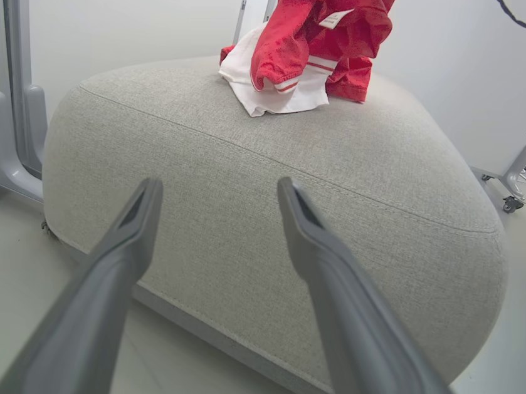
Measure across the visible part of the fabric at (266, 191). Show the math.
True span ~ 50.6 cm
Edges: (83, 82), (491, 326)
Apparent span = sqrt((491 - 83)**2 + (326 - 82)**2) = 475 px
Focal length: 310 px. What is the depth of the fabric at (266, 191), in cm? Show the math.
Depth = focal length * true span / apparent span = 310 * 50.6 / 475 = 33.0 cm
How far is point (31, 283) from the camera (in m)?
0.486
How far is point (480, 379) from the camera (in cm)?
48.9
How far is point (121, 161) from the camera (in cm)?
33.9
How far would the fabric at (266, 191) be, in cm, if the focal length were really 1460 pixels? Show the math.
Depth = focal length * true span / apparent span = 1460 * 50.6 / 475 = 155.5 cm
